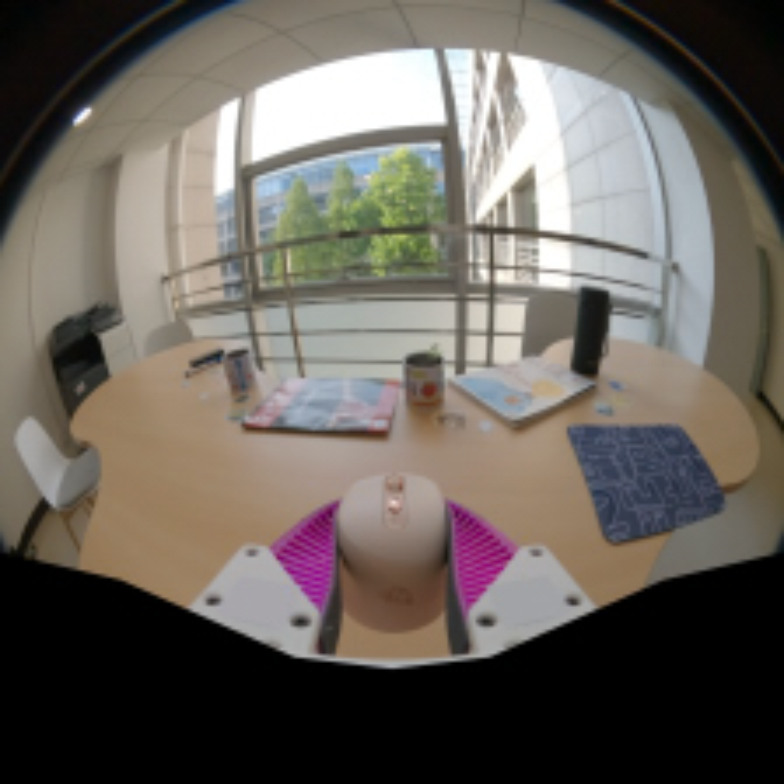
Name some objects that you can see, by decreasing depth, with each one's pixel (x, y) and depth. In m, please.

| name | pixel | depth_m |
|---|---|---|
| white chair | [173, 334] | 1.473 |
| white chair | [551, 313] | 1.298 |
| metal can | [239, 376] | 0.659 |
| red magazine | [299, 404] | 0.591 |
| white magazine | [523, 390] | 0.572 |
| black cylindrical speaker | [593, 306] | 0.567 |
| metal can | [421, 372] | 0.524 |

